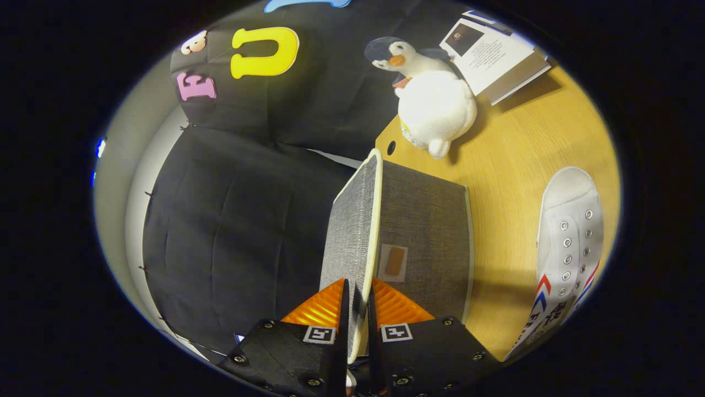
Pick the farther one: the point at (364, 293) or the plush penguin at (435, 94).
the plush penguin at (435, 94)
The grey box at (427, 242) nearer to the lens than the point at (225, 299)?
yep
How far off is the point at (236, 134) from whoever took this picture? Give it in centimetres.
Close to 97.0 centimetres.
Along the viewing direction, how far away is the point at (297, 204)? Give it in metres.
1.019 metres from the camera.
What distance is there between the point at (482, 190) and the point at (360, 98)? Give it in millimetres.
Estimated: 627 millimetres.
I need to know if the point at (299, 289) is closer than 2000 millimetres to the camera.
yep
